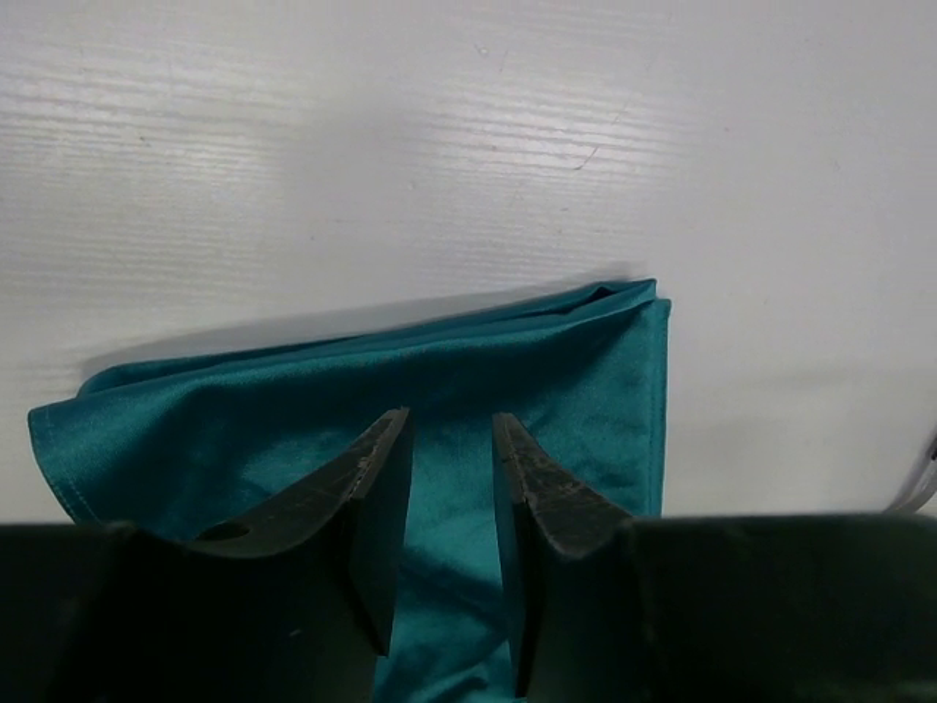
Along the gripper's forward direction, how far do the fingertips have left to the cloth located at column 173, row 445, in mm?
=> Estimated 27 mm.
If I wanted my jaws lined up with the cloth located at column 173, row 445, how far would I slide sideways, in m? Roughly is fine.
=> Around 0.10 m to the left.
